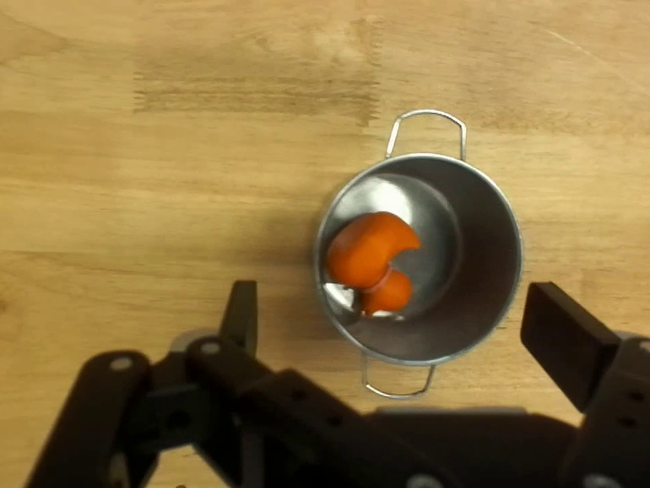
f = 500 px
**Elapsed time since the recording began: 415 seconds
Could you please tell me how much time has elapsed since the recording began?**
415 seconds have elapsed since the recording began.

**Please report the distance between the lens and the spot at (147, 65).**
26.6 cm.

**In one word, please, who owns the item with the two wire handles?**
Unknown

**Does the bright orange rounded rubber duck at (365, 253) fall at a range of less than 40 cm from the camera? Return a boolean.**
True

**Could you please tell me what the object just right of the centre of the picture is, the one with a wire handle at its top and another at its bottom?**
It is a round metal pot.

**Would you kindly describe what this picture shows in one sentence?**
A bright orange rounded object sits inside a metal pot with two wire handles on a wooden surface, with dark gripper parts visible along the lower edge.

